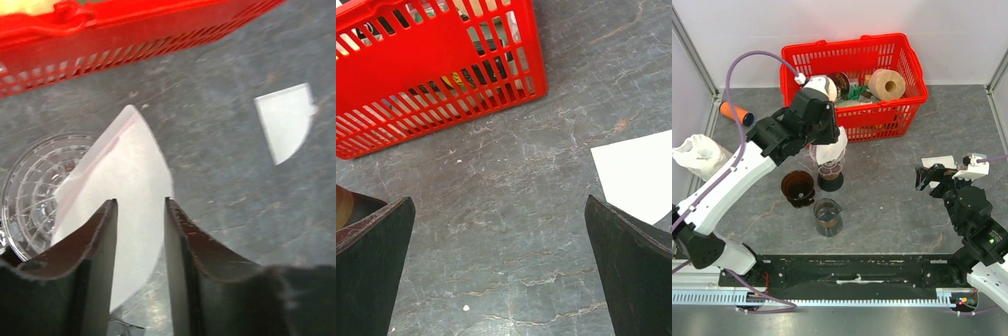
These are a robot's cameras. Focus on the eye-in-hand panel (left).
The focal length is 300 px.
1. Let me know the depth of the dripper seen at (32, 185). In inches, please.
8.3 inches.
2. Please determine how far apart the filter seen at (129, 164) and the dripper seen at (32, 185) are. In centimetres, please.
7.9 centimetres.
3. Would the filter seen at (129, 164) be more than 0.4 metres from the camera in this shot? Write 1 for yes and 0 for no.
0
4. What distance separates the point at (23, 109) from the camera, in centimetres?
38.8 centimetres.
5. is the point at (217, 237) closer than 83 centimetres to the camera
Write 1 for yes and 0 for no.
1
